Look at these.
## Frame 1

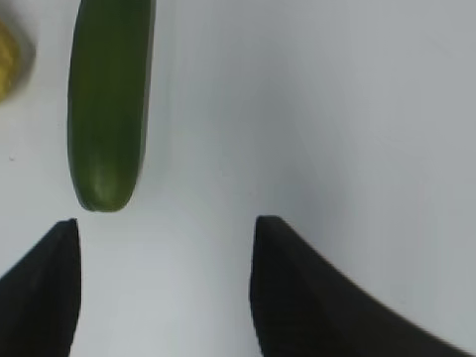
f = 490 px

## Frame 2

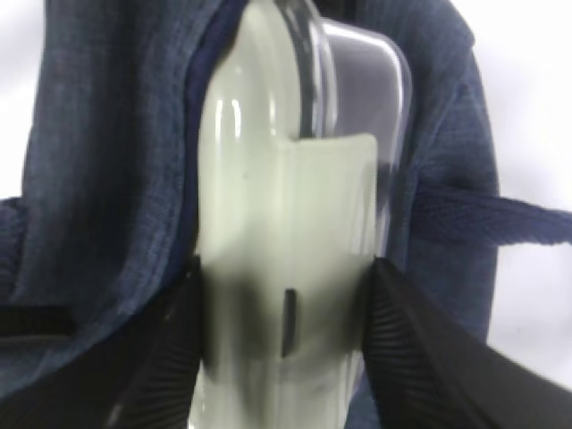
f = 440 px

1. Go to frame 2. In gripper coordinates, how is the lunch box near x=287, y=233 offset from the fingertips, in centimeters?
Your fingertips get to the lunch box near x=287, y=233 if you move the hand 0.0 centimeters to the right, 2.8 centimeters up and 1.8 centimeters back.
